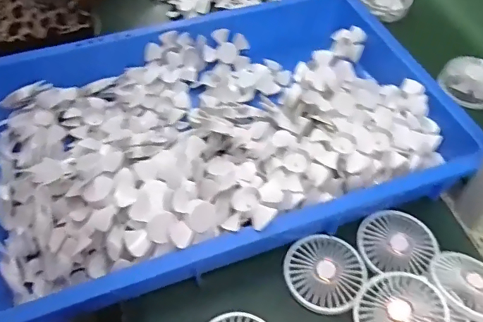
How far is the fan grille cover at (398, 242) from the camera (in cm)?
52.5
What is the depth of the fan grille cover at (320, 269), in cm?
50.6
